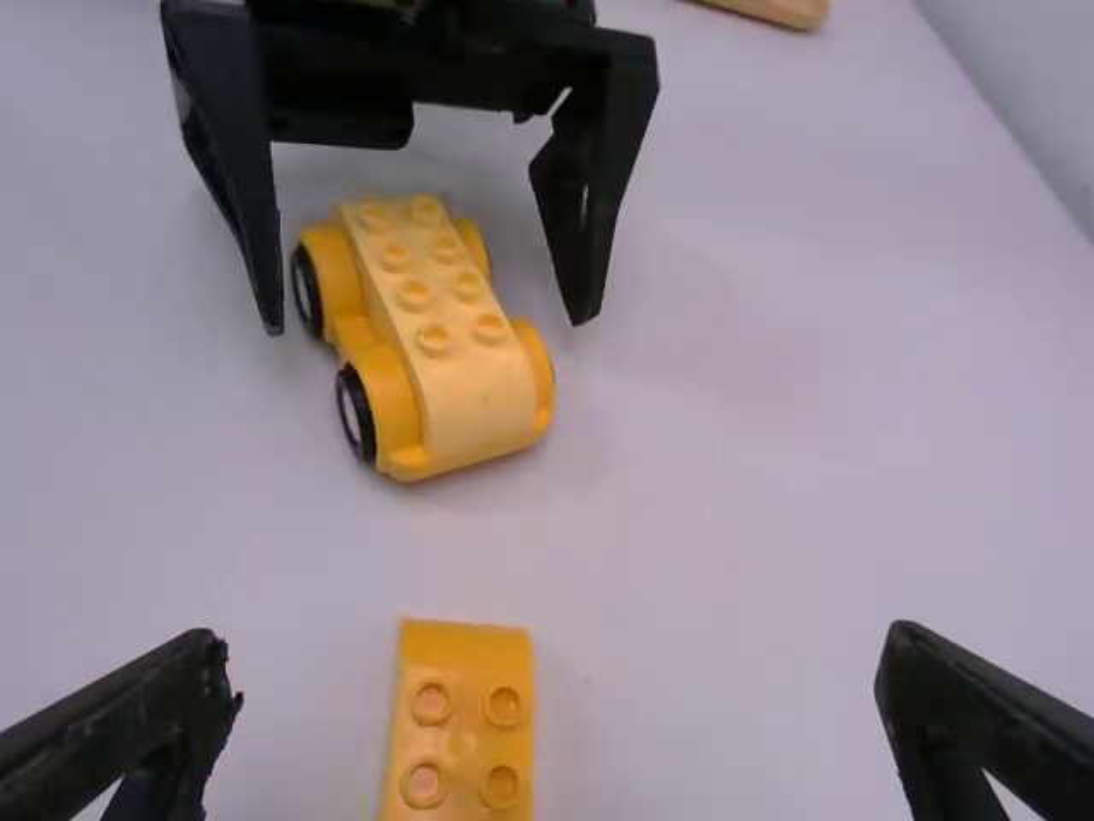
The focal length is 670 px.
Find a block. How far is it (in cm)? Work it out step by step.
Location: (457, 719)
Edges: (390, 719), (534, 722)
Span in pixels = √((534 − 390)² + (722 − 719)²) = 144 px
Physical span ≈ 3.2 cm
Distance = focal length × physical span ÷ span in pixels = 670 × 3.2 ÷ 144 = 14.9 cm
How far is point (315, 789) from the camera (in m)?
0.15
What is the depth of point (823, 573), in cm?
22.2
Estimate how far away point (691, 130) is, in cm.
35.5
